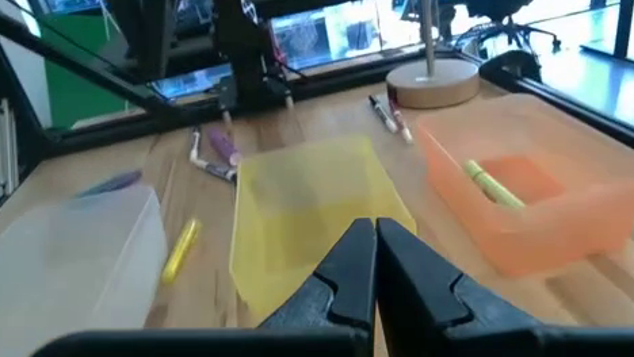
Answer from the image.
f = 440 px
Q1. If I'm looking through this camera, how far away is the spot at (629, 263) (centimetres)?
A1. 31.3

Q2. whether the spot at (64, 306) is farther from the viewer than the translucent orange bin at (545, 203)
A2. yes

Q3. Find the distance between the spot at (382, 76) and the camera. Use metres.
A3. 0.778

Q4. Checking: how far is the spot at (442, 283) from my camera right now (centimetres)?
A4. 7.1

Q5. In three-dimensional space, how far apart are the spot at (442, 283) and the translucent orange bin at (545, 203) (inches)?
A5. 9.9

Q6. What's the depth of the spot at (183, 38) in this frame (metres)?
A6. 1.073

